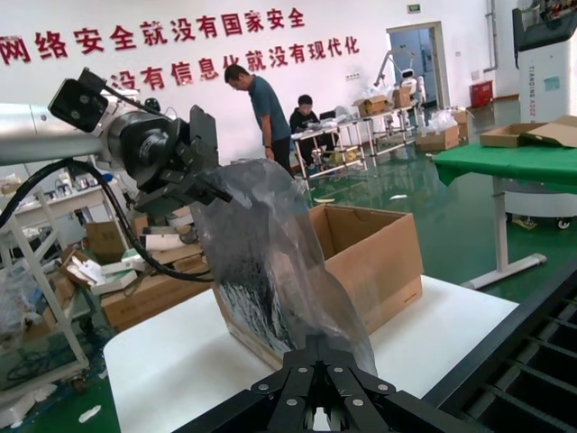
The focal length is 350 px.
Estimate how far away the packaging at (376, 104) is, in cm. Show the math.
Real size ≈ 42.1 cm
Opposite edges: (358, 108), (388, 102)
Size in pixels = sqrt((388 - 358)^2 + (108 - 102)^2) = 31 px
Depth = focal length * real size / size in pixels = 350 * 42.1 / 31 = 475.3 cm
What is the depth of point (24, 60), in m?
3.951
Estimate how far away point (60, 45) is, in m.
4.073
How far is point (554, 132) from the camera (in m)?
1.360
